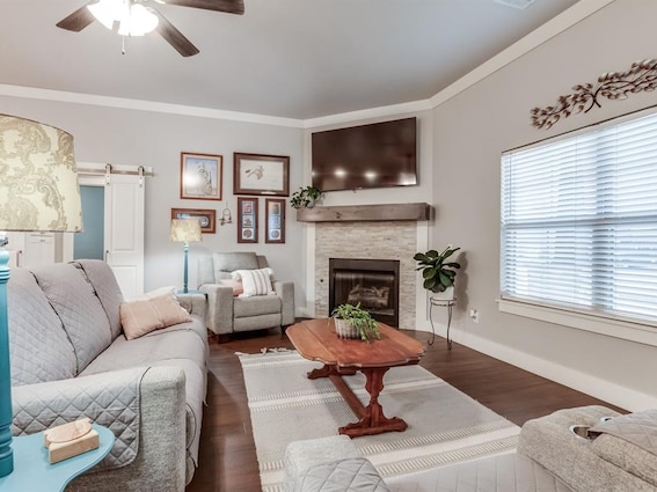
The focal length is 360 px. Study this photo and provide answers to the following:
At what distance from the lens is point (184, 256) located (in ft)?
14.9

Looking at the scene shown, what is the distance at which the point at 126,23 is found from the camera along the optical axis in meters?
2.39

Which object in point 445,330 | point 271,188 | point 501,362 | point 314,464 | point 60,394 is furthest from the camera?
point 271,188

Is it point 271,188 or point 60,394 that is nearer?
point 60,394

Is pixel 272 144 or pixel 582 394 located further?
pixel 272 144

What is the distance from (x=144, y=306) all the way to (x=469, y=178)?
3.29 metres

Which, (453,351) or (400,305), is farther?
(400,305)

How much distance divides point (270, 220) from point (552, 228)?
3468 millimetres

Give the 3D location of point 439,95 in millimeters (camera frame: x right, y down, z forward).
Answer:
(1327, -1790, 4183)

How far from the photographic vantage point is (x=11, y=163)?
94 centimetres

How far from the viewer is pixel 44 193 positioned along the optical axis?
988mm

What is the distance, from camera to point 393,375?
115 inches

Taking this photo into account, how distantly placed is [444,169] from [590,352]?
2.42 m

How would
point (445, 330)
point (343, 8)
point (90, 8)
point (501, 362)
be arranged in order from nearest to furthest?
point (90, 8) → point (343, 8) → point (501, 362) → point (445, 330)

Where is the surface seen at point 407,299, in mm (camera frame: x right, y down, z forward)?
(1013, 680, 4517)

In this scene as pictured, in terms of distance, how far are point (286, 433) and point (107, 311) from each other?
1.42 m

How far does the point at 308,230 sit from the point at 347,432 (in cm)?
342

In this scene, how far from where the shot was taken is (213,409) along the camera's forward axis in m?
2.40

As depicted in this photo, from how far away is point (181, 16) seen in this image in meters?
2.85

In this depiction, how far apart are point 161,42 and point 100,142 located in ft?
6.14

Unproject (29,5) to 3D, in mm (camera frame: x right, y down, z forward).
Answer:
(-2246, -1816, 2781)

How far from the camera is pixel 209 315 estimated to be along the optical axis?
13.3ft

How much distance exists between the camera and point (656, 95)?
2.15 m
